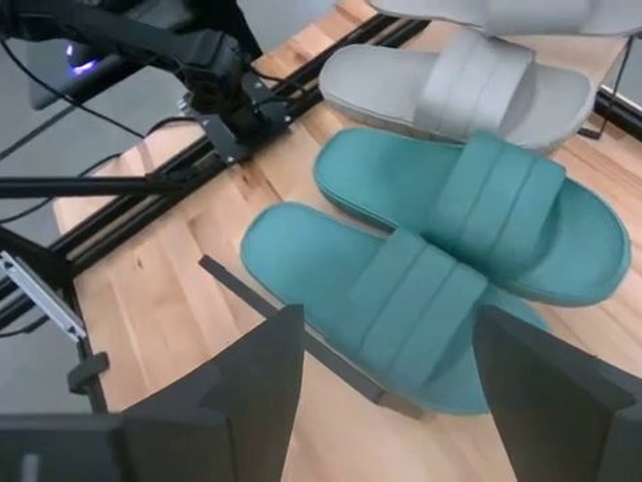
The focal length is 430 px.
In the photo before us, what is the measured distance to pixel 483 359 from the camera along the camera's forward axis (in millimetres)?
97

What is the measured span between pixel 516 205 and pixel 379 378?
0.493 feet

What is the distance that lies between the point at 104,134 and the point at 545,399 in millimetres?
2589

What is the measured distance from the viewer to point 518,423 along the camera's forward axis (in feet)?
0.268

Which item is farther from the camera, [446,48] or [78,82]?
[78,82]

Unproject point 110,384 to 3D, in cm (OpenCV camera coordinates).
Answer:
(-27.5, 18.8, 58.6)

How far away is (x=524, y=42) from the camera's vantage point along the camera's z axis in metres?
0.432

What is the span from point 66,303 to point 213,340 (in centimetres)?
26.3

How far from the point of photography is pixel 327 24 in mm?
781

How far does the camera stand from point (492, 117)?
34.6cm

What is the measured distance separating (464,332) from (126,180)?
0.542 m

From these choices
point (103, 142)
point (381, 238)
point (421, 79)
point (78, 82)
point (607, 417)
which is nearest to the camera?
point (607, 417)

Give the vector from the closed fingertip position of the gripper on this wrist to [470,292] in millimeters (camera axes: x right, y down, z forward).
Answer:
(80, 15, 172)

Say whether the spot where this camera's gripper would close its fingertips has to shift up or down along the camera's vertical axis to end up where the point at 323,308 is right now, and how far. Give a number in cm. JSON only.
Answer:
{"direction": "down", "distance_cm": 3.1}

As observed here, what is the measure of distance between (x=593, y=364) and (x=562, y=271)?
255mm

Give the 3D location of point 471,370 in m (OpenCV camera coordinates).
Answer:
(0.099, 0.085, 0.278)

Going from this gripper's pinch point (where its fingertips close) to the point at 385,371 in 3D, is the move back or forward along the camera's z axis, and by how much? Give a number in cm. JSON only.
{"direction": "forward", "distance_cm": 17.1}

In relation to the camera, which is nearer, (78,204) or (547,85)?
(547,85)

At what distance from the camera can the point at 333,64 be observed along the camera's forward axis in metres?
0.463

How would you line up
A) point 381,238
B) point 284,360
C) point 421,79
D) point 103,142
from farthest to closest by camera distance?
point 103,142 → point 421,79 → point 381,238 → point 284,360

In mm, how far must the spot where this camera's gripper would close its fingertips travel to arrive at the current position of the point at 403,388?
187

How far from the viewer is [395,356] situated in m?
0.278

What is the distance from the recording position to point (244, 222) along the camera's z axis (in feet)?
2.082

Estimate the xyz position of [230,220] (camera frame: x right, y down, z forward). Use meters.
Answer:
(-0.130, -0.030, 0.644)

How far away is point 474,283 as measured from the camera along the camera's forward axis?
283 millimetres

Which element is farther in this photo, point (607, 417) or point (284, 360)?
point (284, 360)

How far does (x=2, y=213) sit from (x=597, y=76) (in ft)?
2.548
